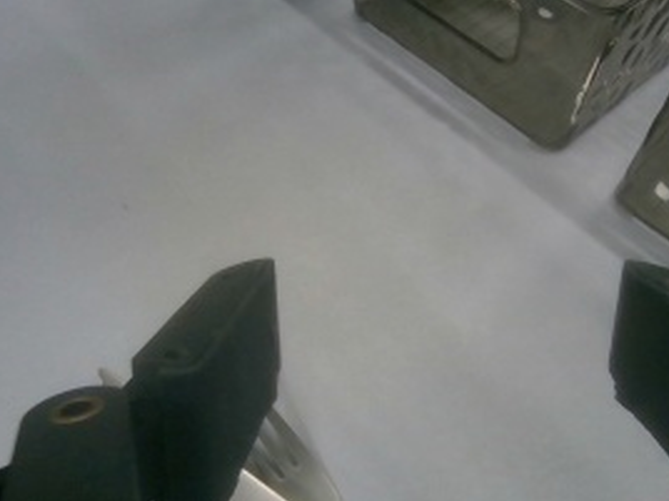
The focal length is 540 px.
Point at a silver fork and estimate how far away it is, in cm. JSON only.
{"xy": [285, 464], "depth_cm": 18.2}
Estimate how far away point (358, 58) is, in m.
0.29
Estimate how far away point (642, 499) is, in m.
0.18
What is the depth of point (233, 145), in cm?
25.9
